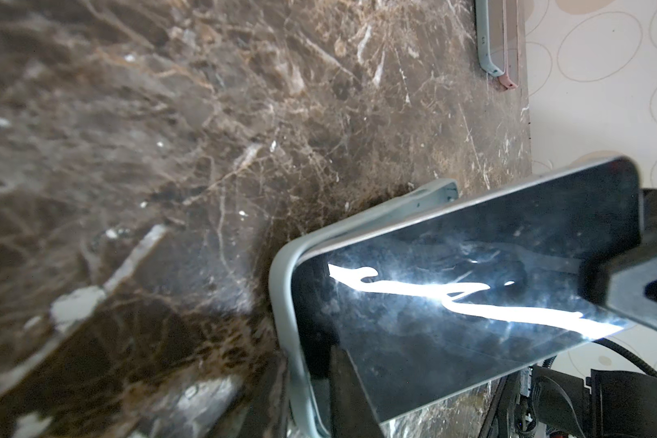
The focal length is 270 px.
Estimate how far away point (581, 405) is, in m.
0.31
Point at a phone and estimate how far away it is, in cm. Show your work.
Location: (446, 297)
Endpoints: (442, 207), (494, 378)
Size in pixels = sqrt((494 - 442)^2 + (378 - 207)^2) = 179 px
Physical size: about 7.0 cm
Depth = focal length * physical size / size in pixels = 270 * 7.0 / 179 = 10.6 cm
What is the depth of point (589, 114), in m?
0.50
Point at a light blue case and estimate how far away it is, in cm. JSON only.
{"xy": [487, 53], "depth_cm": 27.6}
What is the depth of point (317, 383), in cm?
9.7
